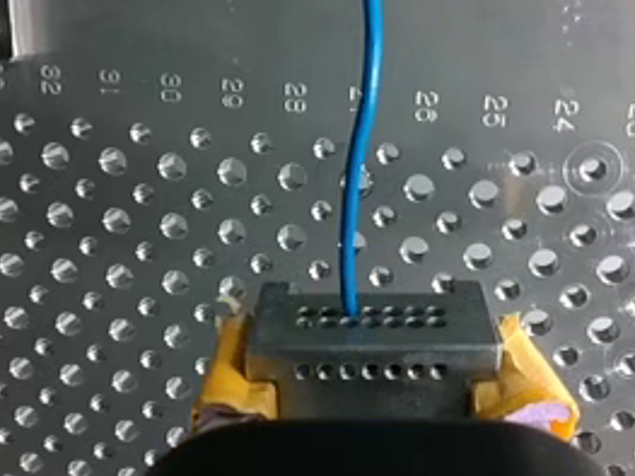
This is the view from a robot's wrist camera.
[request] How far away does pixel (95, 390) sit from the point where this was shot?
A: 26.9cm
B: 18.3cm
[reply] A
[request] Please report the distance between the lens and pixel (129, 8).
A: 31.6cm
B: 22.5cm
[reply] B
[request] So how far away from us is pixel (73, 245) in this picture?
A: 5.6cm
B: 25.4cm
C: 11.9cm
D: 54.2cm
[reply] B
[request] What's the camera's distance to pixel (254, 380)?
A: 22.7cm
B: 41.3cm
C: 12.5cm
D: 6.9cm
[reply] C
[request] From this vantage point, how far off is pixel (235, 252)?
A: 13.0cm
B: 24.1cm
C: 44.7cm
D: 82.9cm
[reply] B
